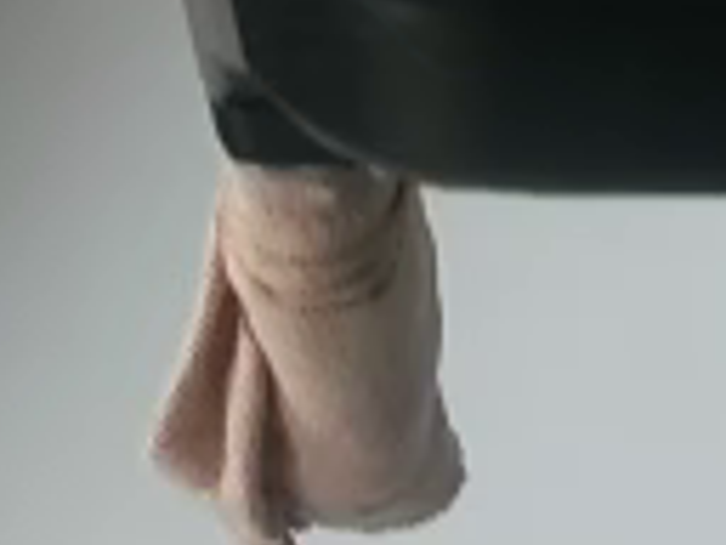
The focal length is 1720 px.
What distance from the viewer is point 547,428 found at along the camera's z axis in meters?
1.366

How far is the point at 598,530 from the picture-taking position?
4.201ft

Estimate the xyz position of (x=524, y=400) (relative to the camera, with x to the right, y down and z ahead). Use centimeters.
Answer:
(13.1, 10.4, 139.3)

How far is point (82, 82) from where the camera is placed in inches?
72.90

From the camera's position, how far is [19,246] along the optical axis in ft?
5.598

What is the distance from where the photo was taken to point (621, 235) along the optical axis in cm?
147.8

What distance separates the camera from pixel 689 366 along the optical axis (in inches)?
53.46

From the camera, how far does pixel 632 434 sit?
4.369 feet

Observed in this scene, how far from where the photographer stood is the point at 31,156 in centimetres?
179.4

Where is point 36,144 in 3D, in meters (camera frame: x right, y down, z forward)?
(-0.325, -0.127, 1.806)

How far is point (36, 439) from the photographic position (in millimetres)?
1524

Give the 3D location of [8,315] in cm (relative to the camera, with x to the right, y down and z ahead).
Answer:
(-32.5, 4.1, 164.9)

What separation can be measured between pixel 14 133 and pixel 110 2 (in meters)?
0.197
